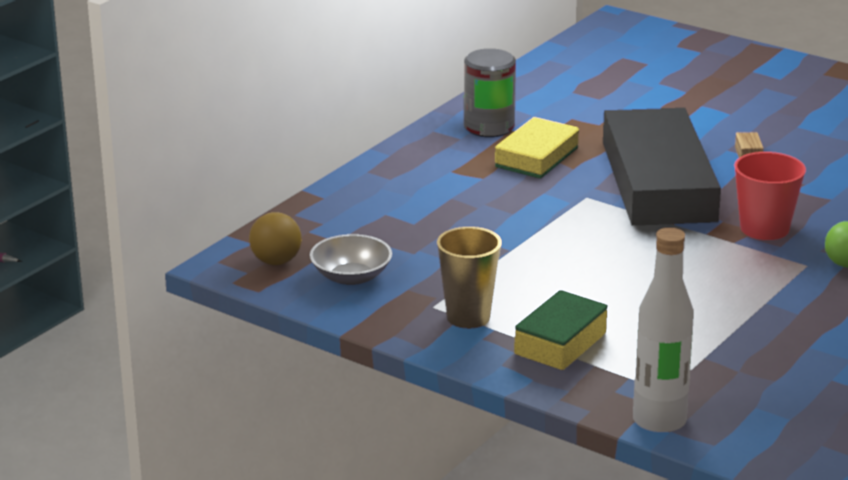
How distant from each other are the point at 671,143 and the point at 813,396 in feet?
1.850

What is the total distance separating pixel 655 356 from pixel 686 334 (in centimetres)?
4.1

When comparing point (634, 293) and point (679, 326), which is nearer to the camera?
point (679, 326)

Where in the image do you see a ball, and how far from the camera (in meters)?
(275, 238), 2.499 meters

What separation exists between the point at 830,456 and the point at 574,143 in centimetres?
78.5

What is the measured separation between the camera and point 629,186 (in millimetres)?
2628

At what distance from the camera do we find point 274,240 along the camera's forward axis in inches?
98.37

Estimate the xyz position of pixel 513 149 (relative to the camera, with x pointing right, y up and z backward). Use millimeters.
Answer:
(123, 125, -2758)

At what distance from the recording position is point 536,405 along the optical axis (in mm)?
2253

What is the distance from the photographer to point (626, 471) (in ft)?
11.288

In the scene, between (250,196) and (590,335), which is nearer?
(590,335)

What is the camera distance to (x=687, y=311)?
7.039 ft

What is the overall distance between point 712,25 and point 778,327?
2.892 m

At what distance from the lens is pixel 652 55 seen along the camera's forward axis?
10.252 ft

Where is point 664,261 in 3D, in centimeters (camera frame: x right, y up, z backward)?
(25.5, -2.3, -212.2)

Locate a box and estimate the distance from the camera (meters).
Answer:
(660, 167), 2.662 meters

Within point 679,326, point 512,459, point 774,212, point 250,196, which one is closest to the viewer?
point 679,326

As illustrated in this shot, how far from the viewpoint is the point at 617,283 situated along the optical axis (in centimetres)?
249.4

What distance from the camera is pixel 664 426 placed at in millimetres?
2201
